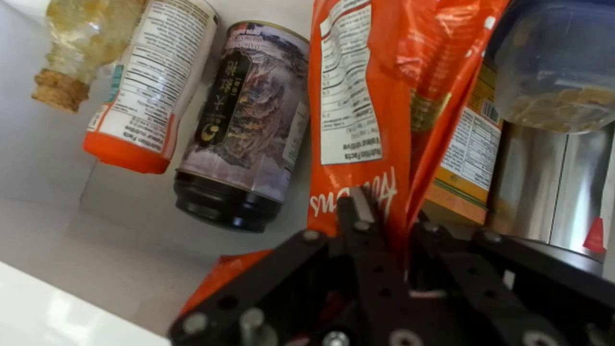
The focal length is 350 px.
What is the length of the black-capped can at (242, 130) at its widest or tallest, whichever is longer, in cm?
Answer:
16.4 cm
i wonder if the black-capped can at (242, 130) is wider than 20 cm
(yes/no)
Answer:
No
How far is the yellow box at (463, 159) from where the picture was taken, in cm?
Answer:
22.9 cm
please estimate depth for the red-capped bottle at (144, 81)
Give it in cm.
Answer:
24.4 cm
